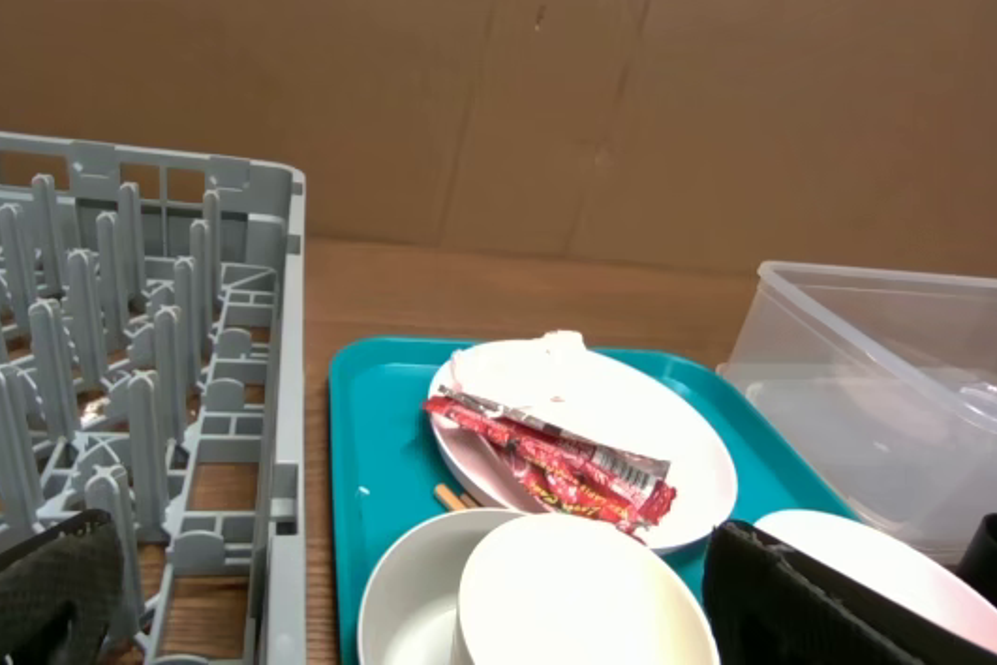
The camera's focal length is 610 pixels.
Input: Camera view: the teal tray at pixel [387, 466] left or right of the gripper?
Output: left
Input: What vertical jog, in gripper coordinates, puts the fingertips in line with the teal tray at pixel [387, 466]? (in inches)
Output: 5.9 inches down
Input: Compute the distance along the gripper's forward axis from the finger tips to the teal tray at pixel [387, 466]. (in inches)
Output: about 8.1 inches
